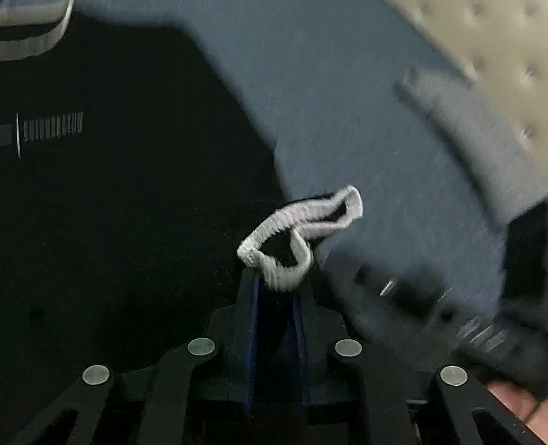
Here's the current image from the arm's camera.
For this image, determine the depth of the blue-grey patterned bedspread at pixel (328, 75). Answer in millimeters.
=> Maybe 452 mm.
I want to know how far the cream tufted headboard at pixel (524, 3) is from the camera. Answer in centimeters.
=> Around 48.2 cm.
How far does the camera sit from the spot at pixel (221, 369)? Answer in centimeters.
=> Roughly 7.6 cm.
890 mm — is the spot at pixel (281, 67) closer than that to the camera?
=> Yes.
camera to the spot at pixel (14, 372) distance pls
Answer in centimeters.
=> The depth is 14.7 cm.
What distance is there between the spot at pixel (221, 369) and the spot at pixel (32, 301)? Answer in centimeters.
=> Somewhere around 16.9 cm.
